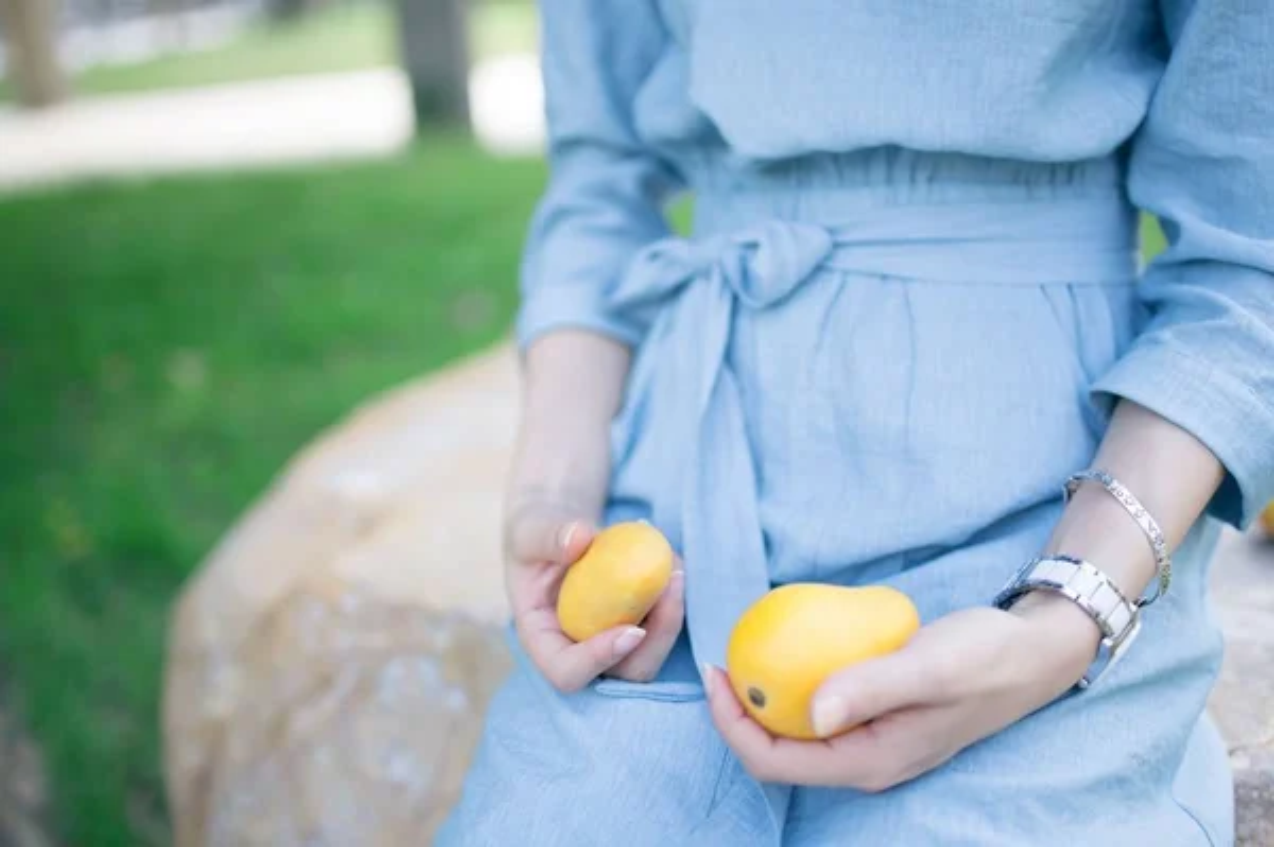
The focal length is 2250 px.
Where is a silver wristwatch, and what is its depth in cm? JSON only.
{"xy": [1086, 599], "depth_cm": 96.6}
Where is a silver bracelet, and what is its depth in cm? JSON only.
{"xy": [1139, 519], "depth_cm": 98.9}
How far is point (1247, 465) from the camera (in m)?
1.007
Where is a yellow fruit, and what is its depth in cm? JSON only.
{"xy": [810, 646], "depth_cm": 93.5}
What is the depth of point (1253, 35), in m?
1.010
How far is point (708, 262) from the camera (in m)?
1.164
